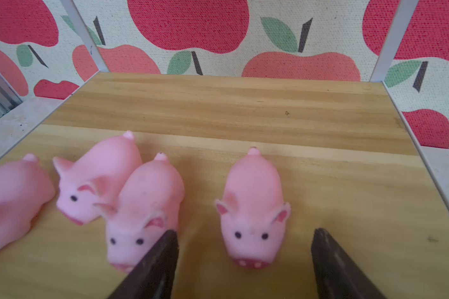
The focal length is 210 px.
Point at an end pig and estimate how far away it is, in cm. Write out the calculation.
Position in the image: (252, 200)
Edges: (220, 218), (283, 199)
Apparent size = √((283 − 220)² + (218 − 199)²) = 66 px
True size ≈ 3.0 cm
Distance from the camera = focal length × true size / apparent size = 210 × 3.0 / 66 = 9.5 cm
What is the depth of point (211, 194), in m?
0.126
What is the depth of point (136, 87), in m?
0.208
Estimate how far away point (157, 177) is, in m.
0.106
